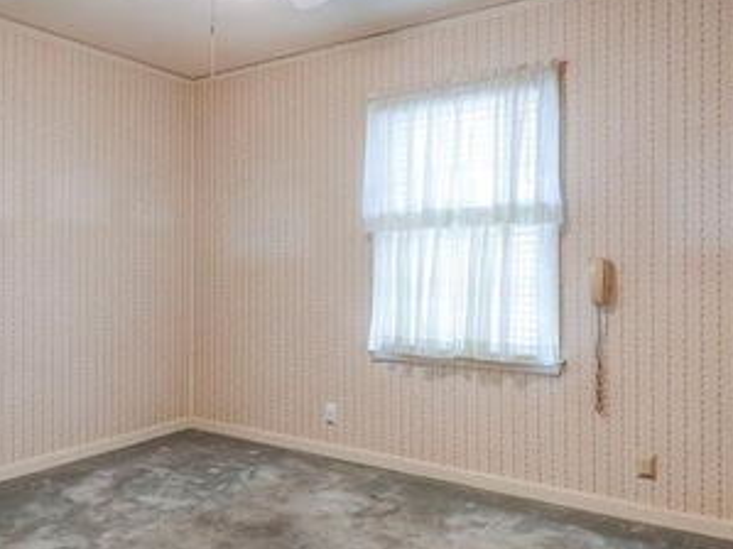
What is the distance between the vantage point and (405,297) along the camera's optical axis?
159 inches

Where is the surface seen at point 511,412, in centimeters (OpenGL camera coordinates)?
(74, -74, -380)

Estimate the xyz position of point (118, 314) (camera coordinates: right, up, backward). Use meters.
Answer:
(-1.69, -0.27, -4.38)

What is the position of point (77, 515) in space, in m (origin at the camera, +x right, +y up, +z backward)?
(-1.41, -1.17, -3.12)

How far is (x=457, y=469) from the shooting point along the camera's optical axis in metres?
3.96

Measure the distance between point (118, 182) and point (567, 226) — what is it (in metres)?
2.79

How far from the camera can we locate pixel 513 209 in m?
3.70

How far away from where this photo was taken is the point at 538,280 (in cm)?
367

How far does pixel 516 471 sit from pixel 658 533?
72 cm

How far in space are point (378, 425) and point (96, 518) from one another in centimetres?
176

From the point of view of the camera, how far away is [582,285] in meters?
3.62

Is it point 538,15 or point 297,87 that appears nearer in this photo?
point 538,15

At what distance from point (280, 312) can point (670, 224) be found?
2364 mm

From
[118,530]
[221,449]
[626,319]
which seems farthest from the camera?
[221,449]

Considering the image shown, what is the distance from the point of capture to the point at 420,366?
4.08m

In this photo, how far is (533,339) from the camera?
3.71 meters

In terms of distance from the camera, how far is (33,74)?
377cm

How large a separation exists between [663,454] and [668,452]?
25 millimetres

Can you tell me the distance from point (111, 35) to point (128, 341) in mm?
1990

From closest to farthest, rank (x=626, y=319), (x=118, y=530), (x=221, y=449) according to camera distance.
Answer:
(x=118, y=530) → (x=626, y=319) → (x=221, y=449)

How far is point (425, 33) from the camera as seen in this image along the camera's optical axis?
159 inches

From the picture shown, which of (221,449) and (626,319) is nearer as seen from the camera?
(626,319)
